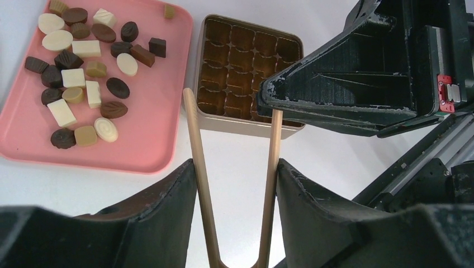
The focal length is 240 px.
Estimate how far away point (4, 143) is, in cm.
30.3
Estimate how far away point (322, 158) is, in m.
0.45
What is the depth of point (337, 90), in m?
0.14
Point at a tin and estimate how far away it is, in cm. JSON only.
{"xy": [240, 124], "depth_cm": 36.5}
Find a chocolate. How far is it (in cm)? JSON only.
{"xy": [72, 79], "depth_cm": 33.6}
